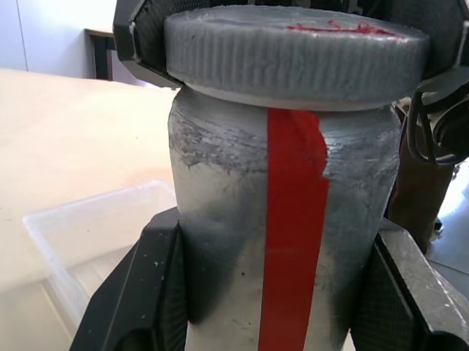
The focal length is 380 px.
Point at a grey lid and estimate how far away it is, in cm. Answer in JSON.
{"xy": [286, 57], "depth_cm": 5.5}
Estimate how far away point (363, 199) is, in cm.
6.5
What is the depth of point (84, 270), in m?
0.24
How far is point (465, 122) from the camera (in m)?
0.29
